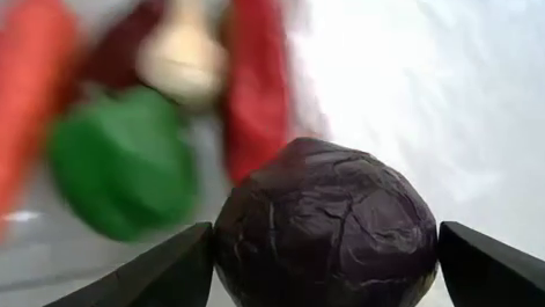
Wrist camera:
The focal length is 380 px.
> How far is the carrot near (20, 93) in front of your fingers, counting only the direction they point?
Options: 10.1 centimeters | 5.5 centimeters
10.1 centimeters
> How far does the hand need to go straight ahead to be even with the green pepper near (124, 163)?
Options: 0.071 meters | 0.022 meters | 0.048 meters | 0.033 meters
0.071 meters
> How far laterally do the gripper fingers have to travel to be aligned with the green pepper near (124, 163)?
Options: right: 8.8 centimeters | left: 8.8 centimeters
left: 8.8 centimeters
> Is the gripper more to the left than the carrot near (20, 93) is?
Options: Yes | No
No
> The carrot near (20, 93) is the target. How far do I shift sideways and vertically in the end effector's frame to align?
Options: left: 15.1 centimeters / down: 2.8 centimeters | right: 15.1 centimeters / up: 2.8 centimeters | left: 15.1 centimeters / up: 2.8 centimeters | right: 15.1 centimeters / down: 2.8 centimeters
left: 15.1 centimeters / up: 2.8 centimeters
